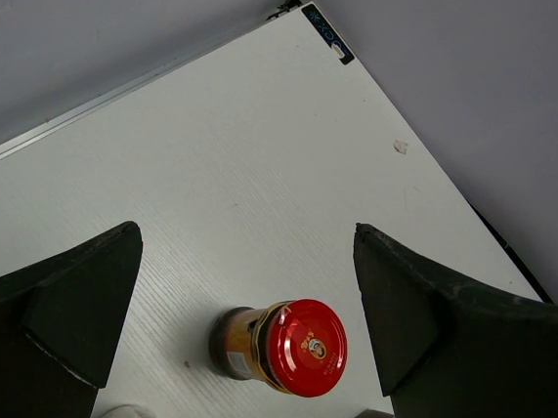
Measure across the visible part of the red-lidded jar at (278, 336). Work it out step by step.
Actual size ≈ 5.9 cm
Edges: (278, 303), (278, 390)
Apparent size = 390 − 303 = 87 px
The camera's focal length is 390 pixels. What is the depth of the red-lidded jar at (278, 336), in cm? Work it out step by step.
Depth = focal length × actual size ÷ apparent size = 390 × 5.9 ÷ 87 = 26.4 cm
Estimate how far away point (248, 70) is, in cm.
50.3
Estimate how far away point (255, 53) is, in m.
0.519
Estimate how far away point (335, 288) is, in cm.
45.9
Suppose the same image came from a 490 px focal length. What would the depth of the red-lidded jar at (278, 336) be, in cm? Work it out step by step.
Depth = focal length × actual size ÷ apparent size = 490 × 5.9 ÷ 87 = 33.2 cm
